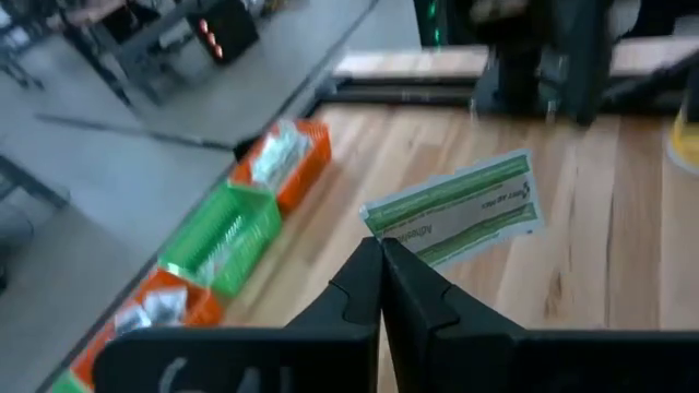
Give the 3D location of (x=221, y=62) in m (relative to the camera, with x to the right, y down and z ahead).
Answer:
(-1.225, -1.284, 3.301)

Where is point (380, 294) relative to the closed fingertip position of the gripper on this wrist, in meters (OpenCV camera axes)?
(-0.004, 0.001, -0.035)

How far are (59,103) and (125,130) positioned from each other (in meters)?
1.768

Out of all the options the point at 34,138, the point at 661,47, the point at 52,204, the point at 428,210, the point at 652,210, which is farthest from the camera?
the point at 34,138

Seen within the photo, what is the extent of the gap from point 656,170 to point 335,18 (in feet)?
10.803

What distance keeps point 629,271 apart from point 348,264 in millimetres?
375

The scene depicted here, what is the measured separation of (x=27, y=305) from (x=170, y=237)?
0.886m

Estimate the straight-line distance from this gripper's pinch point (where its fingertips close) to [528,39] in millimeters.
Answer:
164

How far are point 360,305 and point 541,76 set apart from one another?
0.551 meters

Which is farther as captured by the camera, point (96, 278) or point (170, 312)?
point (96, 278)

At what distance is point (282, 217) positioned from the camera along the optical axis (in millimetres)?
530

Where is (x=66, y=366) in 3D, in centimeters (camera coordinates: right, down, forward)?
(-129.8, 75.8, 159.0)

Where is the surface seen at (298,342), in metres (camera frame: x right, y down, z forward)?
(-0.005, 0.014, 0.035)

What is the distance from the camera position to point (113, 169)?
2.667 meters

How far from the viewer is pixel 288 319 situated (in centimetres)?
42.4

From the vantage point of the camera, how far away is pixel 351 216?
19.63 inches

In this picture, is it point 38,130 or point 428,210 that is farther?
point 38,130

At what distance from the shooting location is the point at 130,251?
77.84 inches

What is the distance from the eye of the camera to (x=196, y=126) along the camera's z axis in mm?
2713

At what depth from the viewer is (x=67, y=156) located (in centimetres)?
307.6

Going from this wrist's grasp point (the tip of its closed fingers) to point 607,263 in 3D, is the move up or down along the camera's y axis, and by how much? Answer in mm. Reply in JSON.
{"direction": "down", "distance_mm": 45}

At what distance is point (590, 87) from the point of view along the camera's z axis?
120mm

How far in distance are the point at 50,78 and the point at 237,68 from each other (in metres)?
3.498

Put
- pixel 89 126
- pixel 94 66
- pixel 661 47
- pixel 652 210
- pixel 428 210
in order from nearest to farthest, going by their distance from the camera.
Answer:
1. pixel 428 210
2. pixel 652 210
3. pixel 661 47
4. pixel 94 66
5. pixel 89 126

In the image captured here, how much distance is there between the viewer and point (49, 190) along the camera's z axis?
8.278 feet

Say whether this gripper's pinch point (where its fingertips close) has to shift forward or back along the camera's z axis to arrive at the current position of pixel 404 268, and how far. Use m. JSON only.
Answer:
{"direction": "back", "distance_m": 0.025}

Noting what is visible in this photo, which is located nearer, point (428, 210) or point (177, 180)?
point (428, 210)
